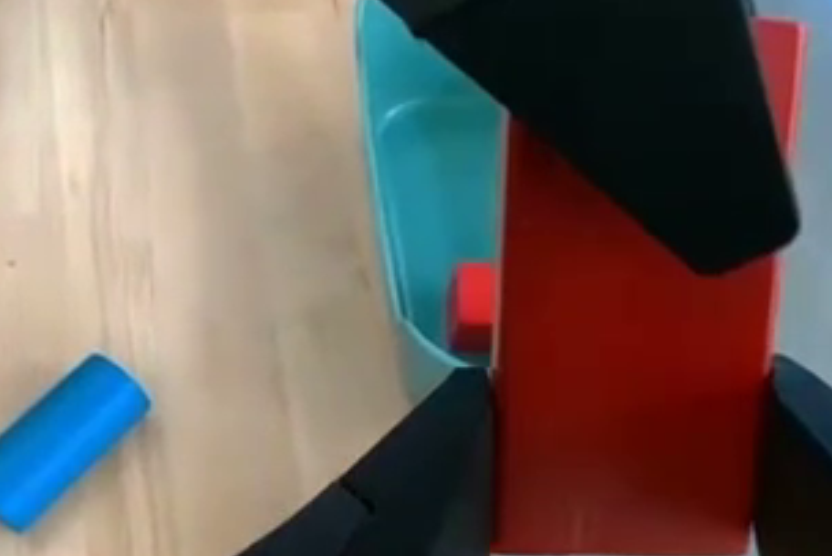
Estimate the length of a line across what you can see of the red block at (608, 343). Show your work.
Actual size: about 2.8 cm
Edge pixels: (500, 338), (770, 351)
Apparent size = sqrt((770 - 500)^2 + (351 - 338)^2) = 270 px
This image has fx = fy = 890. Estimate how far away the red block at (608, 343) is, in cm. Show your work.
Distance from the camera = focal length * actual size / apparent size = 890 * 2.8 / 270 = 9.2 cm
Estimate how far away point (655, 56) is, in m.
0.076
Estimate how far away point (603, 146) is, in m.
0.082
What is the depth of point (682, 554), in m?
0.098
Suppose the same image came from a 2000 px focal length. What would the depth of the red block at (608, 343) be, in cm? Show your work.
Distance from the camera = focal length * actual size / apparent size = 2000 * 2.8 / 270 = 20.7 cm
